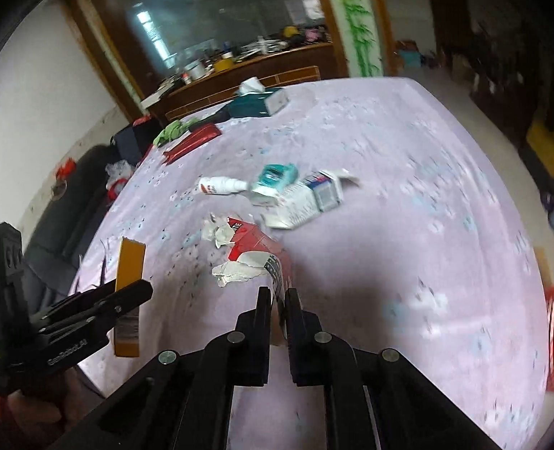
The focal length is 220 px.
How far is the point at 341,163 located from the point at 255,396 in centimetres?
32.6

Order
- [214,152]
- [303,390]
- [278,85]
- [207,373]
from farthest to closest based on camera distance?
[278,85]
[214,152]
[303,390]
[207,373]

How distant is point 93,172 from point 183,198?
120.4 cm

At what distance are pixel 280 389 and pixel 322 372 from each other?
0.14 metres

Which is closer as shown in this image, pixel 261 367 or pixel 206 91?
pixel 261 367

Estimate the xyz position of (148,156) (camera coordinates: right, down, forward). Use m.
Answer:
(-0.434, -0.239, 0.638)

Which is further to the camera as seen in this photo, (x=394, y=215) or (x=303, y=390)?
(x=394, y=215)

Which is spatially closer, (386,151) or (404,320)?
(404,320)

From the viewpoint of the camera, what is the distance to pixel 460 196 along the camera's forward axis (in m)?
0.22

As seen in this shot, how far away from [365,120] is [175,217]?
41.4 centimetres

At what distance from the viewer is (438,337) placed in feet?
0.47

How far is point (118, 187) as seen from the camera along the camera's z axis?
1.05 metres

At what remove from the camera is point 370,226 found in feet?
0.79

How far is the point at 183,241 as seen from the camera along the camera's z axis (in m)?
0.33

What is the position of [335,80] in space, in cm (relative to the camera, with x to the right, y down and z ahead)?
(18.7, -46.2, 57.9)

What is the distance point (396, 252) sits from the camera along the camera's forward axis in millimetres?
211

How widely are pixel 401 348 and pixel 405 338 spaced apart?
0.01 metres

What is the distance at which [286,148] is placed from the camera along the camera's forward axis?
0.39 m

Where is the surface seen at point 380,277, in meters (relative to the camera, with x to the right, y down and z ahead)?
(0.104, 0.052, 0.201)

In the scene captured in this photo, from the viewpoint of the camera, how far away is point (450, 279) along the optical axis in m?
0.17

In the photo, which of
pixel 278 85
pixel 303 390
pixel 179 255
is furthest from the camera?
pixel 278 85

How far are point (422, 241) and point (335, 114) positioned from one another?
346mm

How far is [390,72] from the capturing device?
2.714 ft
